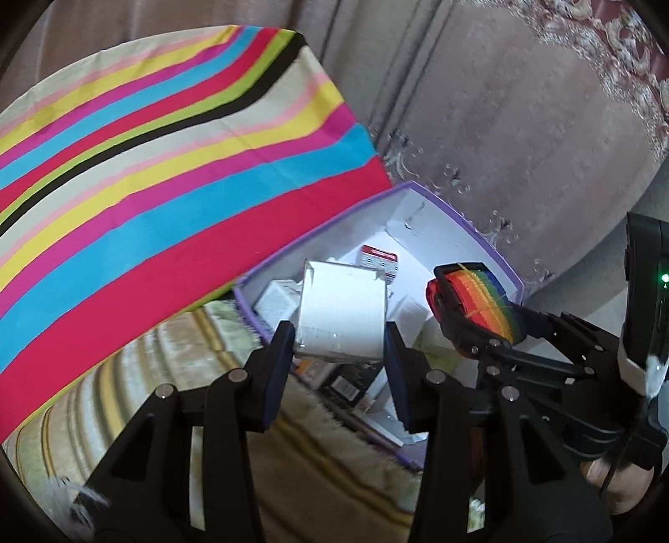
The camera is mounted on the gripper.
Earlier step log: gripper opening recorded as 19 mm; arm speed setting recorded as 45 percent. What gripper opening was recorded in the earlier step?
The recorded gripper opening was 19 mm.
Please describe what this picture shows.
A black gripper holds a small white box above an open container of assorted items, with striped fabrics to the left, a second gripper holding a rainbow-coloured item to the right, and a curtain behind.
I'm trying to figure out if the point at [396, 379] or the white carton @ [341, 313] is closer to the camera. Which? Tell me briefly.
the point at [396, 379]
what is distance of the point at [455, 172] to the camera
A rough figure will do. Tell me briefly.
Roughly 87 cm from the viewpoint.
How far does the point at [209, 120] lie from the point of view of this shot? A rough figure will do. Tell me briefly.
35 cm from the camera.
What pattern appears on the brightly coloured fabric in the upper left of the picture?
The fabric has stripes of varying widths in several bright colours.
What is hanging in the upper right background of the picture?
A greyish curtain
